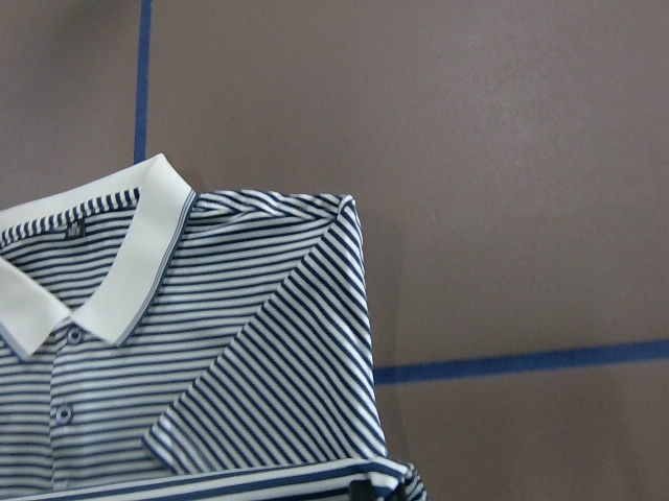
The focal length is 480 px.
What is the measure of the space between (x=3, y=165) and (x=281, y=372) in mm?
293

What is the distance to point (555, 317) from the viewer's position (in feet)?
0.870

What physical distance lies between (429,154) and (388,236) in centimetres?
6.0

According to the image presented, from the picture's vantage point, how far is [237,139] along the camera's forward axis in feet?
1.127

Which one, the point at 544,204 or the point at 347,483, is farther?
the point at 544,204

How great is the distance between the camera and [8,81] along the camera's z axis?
410 mm

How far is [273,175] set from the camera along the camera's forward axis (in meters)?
0.328

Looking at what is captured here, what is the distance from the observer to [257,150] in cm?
33.7

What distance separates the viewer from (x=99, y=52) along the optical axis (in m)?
0.395

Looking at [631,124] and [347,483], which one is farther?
[631,124]

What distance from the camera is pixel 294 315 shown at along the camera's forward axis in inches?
11.13

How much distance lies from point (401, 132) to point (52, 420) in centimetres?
28.9

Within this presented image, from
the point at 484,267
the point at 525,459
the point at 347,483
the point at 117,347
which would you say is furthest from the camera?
the point at 117,347

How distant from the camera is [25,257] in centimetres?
34.9

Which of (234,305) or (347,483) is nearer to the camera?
(347,483)

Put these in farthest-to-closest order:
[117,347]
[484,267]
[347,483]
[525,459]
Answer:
[117,347] > [484,267] > [525,459] > [347,483]

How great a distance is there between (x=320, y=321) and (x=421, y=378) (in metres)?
0.064

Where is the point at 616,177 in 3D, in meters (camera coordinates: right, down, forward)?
(0.163, -0.041, 0.280)

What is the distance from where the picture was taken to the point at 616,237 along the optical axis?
27.1 centimetres

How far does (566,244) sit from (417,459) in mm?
146

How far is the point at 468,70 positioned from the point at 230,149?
6.73 inches

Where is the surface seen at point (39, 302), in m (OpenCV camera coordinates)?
(-0.206, 0.037, 0.334)

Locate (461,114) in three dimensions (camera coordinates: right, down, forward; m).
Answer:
(0.081, -0.087, 0.312)
